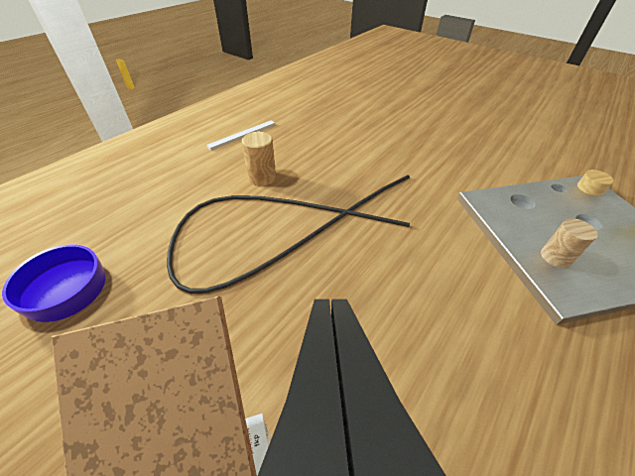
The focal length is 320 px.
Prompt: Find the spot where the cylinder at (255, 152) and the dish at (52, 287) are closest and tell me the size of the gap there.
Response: approx. 168 mm

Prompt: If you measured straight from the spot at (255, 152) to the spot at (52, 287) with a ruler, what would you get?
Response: approx. 215 mm

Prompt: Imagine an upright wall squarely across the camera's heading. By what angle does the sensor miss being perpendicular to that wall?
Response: approx. 43°

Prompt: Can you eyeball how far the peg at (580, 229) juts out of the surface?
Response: approx. 36 mm

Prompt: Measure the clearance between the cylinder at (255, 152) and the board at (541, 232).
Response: approx. 208 mm

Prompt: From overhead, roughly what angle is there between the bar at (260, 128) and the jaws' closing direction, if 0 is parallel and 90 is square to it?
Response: approx. 42°

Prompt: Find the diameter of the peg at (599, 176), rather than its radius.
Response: approx. 26 mm

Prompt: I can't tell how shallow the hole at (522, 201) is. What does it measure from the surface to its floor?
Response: approx. 7 mm

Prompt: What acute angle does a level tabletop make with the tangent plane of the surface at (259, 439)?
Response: approx. 0°

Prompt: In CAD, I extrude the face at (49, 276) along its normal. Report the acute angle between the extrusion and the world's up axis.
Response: approx. 0°

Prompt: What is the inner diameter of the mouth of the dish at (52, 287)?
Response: approx. 61 mm

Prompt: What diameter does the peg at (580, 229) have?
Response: approx. 25 mm

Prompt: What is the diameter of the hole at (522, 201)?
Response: approx. 24 mm

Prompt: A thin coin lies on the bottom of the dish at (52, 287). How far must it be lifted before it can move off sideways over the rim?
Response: approx. 15 mm

